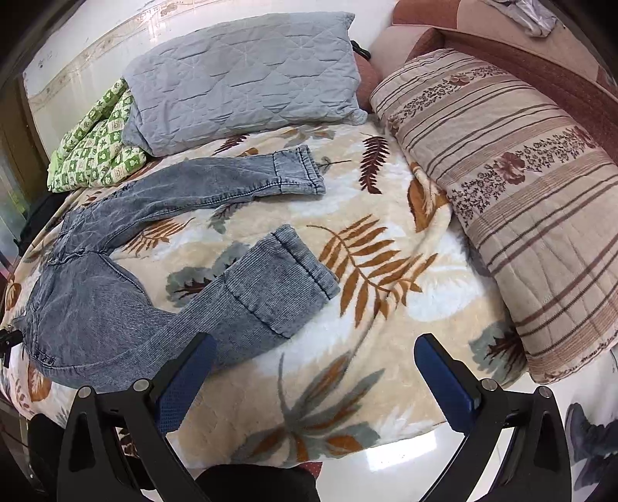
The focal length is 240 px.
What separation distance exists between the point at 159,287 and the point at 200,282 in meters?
0.058

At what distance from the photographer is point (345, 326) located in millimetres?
221

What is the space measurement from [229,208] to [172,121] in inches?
14.00

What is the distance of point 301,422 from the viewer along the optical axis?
173 mm

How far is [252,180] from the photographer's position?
1.107ft

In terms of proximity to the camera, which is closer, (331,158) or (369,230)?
(369,230)

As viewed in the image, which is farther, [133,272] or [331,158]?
[331,158]

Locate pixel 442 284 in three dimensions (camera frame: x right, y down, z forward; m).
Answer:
(0.144, 0.023, 0.237)

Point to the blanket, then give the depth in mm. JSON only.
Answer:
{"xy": [367, 367], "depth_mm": 197}

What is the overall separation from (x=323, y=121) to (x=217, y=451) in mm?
656

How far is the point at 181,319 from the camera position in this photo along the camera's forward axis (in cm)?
15.3

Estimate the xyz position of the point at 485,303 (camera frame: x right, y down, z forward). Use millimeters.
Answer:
(196, 45, 215)

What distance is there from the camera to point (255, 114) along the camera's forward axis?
47.3 cm

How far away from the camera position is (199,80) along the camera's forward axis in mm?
400

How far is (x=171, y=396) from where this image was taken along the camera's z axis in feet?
0.209

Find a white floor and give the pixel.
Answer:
(406, 463)

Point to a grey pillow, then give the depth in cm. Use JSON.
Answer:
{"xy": [243, 73], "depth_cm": 41.6}

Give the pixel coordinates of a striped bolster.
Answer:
(522,201)

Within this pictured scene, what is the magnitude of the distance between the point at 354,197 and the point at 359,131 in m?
0.272

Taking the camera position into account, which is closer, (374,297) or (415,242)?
(374,297)

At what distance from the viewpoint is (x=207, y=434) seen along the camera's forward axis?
161mm
